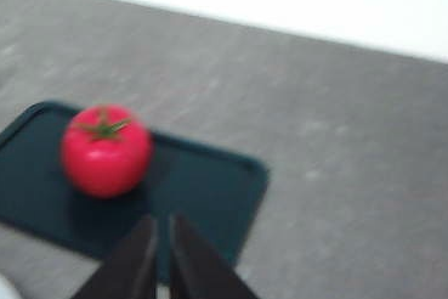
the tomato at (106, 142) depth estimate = 45.9 centimeters.
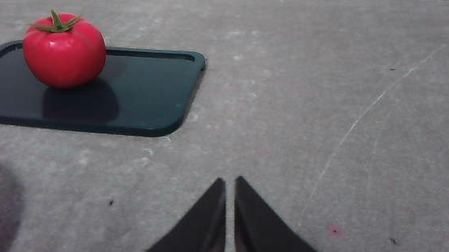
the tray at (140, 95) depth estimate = 37.9 centimeters.
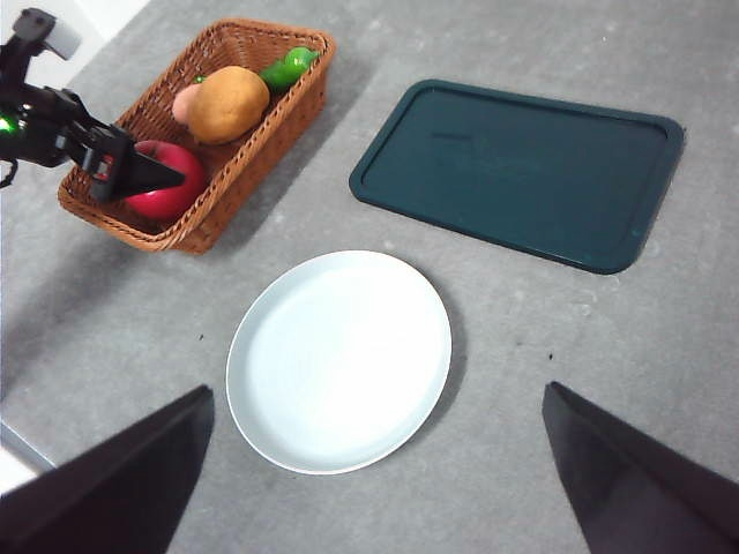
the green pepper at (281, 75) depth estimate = 55.0 centimeters.
